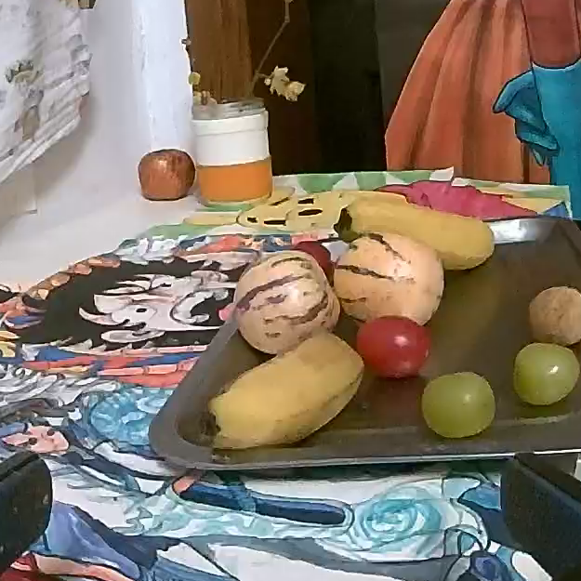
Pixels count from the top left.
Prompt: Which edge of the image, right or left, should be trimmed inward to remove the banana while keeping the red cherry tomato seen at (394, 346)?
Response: left

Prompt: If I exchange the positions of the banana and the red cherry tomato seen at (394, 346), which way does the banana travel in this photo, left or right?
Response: right

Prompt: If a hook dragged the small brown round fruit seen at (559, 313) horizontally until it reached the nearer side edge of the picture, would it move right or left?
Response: right

